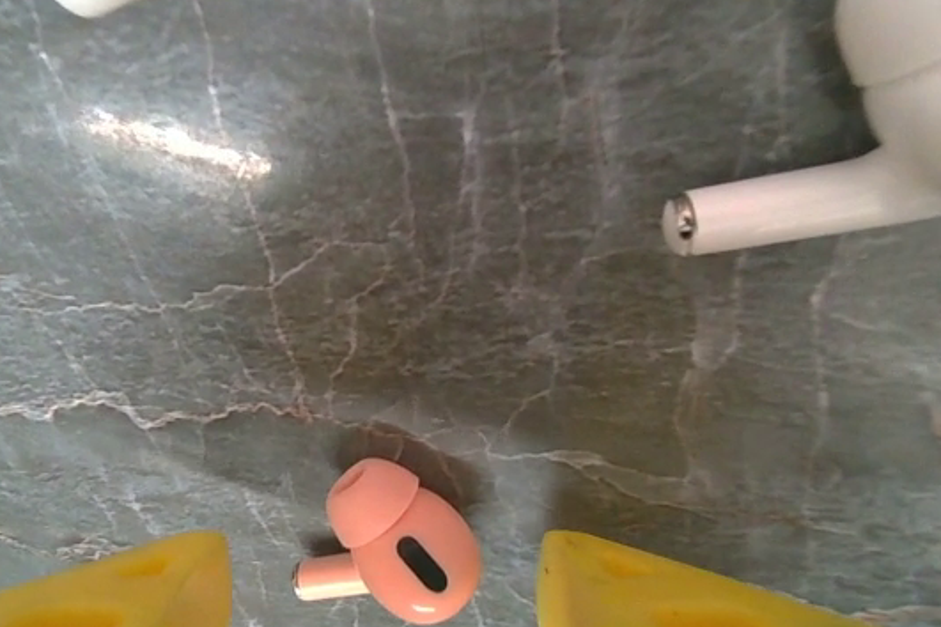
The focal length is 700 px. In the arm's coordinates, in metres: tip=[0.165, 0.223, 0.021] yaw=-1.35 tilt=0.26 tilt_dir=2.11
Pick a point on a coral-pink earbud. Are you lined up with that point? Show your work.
Coral-pink earbud: at (415, 553)
Where the gripper would land: (383, 561)
Offset right in the picture ~ 0.005 m
Offset up in the picture ~ 0.006 m
Picture right, in the arm's axes = (cos(yaw), sin(yaw)) = (cos(-1.35), sin(-1.35)) = (0.219, -0.976)
Picture up, in the arm's axes = (-sin(yaw), cos(yaw)) = (0.976, 0.219)
Move = offset right * picture right + offset up * picture up = 0.005 * (0.219, -0.976) + 0.006 * (0.976, 0.219) = (0.007, -0.004) m
Goal = tip + move = (0.165, 0.223) + (0.007, -0.004) = (0.172, 0.219) m
Length of the move = sqrt(0.007**2 + (-0.004)**2) = 0.008 m
Lined up (within 0.02 m)? 0.008 < 0.02, so yes
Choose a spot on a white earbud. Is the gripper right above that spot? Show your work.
White earbud: at (888, 15)
Where the gripper would land: (383, 561)
Offset right in the picture ~ 0.038 m
Offset up in the picture ~ 0.070 m
Picture right, in the arm's axes = (cos(yaw), sin(yaw)) = (cos(-1.35), sin(-1.35)) = (0.219, -0.976)
Picture up, in the arm's axes = (-sin(yaw), cos(yaw)) = (0.976, 0.219)
Move = offset right * picture right + offset up * picture up = 0.038 * (0.219, -0.976) + 0.070 * (0.976, 0.219) = (0.077, -0.022) m
Goal = tip + move = (0.165, 0.223) + (0.077, -0.022) = (0.242, 0.201) m
Length of the move = sqrt(0.077**2 + (-0.022)**2) = 0.080 m
Lined up (within 0.02 m)? 0.080 >= 0.02, so no
